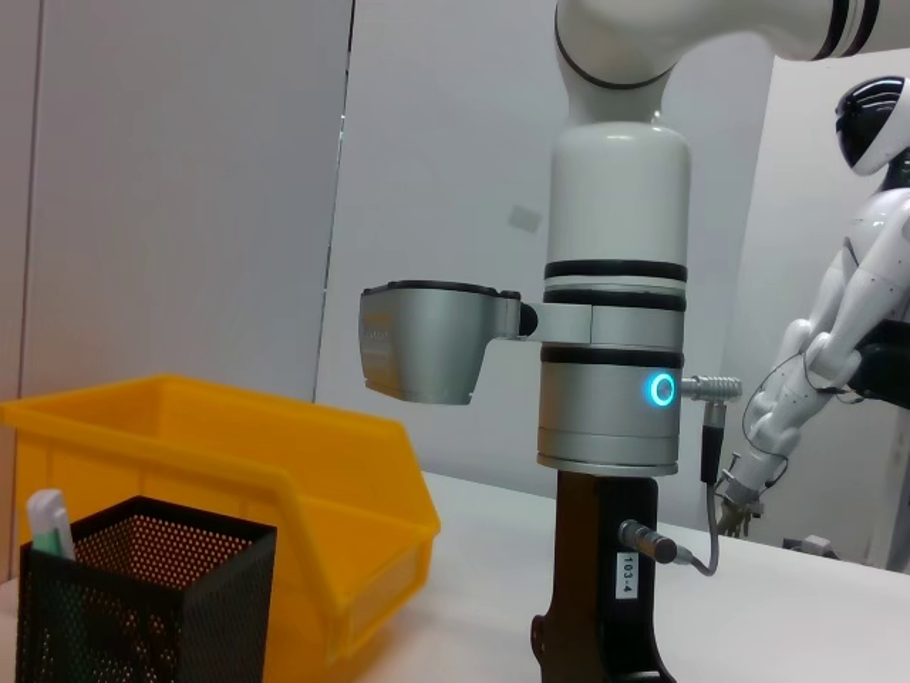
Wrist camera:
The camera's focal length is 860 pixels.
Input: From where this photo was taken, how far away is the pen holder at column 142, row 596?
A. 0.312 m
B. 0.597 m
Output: A
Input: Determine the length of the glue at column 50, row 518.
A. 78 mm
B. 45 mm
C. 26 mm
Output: C
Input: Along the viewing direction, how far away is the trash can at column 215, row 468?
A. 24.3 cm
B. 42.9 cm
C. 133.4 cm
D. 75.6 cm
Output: B
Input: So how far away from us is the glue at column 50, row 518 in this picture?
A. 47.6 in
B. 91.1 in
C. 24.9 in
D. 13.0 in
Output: D
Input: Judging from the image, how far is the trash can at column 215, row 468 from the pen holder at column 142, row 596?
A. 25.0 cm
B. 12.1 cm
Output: B
